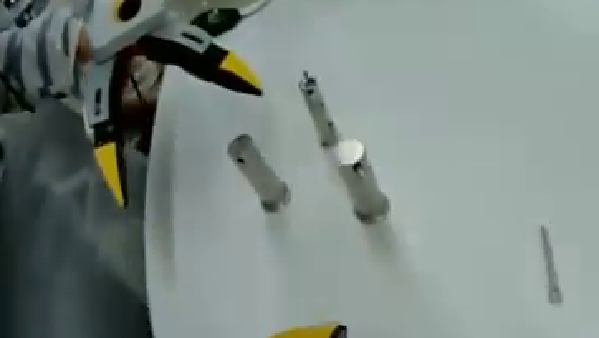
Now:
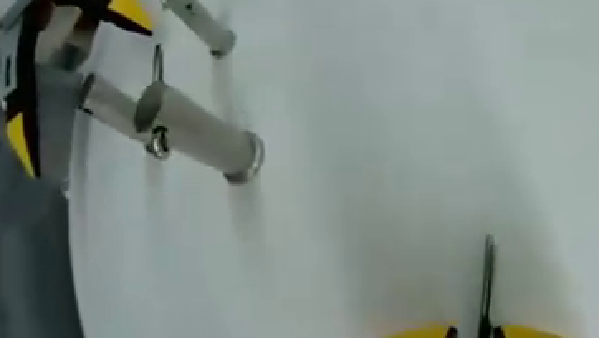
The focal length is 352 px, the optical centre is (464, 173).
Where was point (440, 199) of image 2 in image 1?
[506, 216]
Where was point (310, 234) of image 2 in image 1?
[428, 247]
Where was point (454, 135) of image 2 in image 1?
[506, 183]
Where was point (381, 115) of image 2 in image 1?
[460, 177]
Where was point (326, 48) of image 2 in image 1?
[413, 143]
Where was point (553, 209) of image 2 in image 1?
[568, 213]
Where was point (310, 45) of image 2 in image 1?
[400, 141]
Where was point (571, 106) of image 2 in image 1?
[565, 162]
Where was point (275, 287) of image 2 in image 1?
[405, 285]
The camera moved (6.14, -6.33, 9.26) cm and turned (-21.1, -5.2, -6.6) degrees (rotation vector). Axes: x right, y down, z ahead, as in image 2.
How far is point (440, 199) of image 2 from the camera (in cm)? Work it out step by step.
In image 1: (506, 216)
Lens distortion: small
Corrected for the turn = (506, 216) rotated by (21.1, 5.2, 6.6) degrees = (543, 91)
Parallax in y = 91 - 199 = -108 px
Pixels from centre = 91 - 173 = -82 px
Depth = (focal length · move down - pixels from centre · move ahead) / parallax = (352 · (-6.33) - (-82) · 9.26) / (-108) = (-2228.16 - (-759.32)) / (-108) = -1468.84 / (-108) = 13.6 cm
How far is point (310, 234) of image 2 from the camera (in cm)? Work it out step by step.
In image 1: (428, 247)
Lens distortion: too large to triangulate
Depth by eye ≈ 13.5 cm
